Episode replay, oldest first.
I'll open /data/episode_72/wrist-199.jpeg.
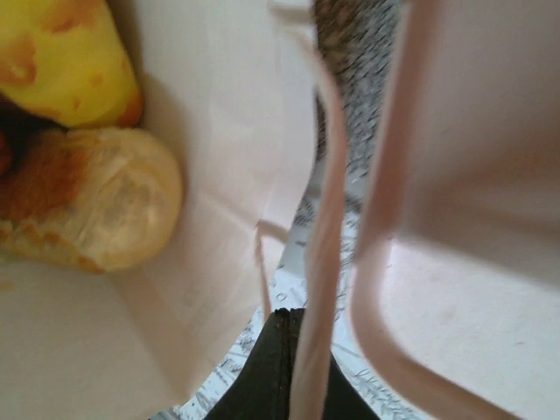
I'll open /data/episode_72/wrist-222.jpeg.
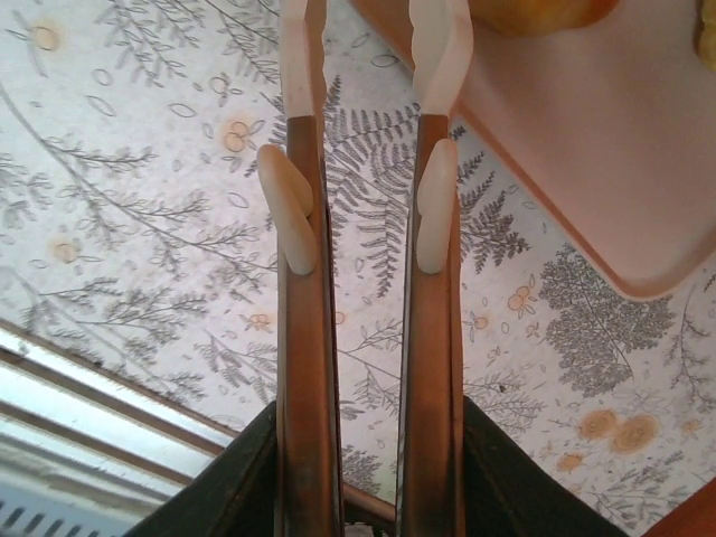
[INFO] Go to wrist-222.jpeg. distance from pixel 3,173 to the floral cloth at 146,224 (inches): 2.3
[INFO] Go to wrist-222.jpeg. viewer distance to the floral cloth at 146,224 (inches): 7.9
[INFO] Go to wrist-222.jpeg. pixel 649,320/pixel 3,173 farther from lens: pixel 649,320
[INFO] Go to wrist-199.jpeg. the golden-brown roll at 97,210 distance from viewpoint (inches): 4.9
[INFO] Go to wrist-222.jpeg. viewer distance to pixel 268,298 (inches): 9.0
